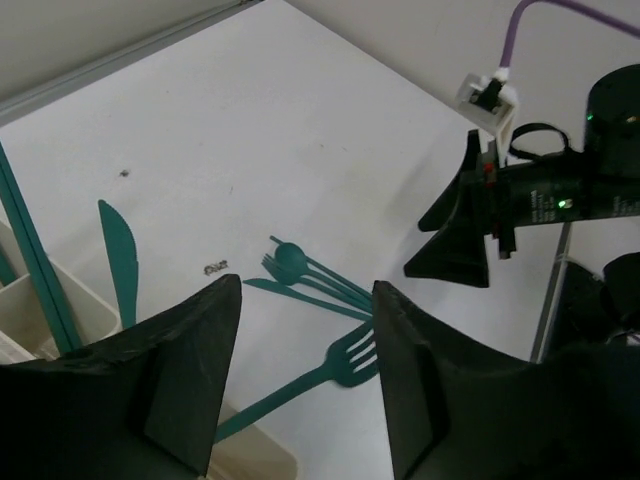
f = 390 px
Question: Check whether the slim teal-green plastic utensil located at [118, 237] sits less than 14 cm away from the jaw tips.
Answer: yep

